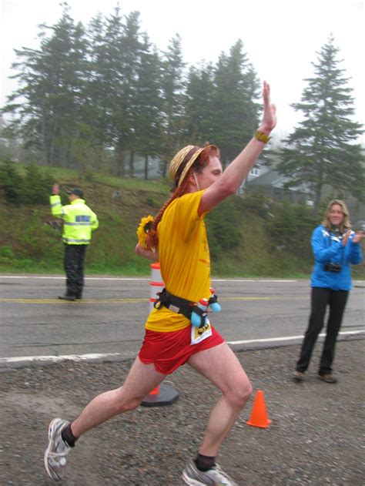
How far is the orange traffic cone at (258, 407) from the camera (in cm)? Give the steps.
Edges: (262, 391), (252, 426)
True size ≈ 32.3 cm
Size in the image = √((262 - 252)² + (426 - 391)²) = 36 px
Focal length ≈ 490 px
Distance from the camera = focal length × true size / size in the image = 490 × 32.3 / 36 = 439.6 cm
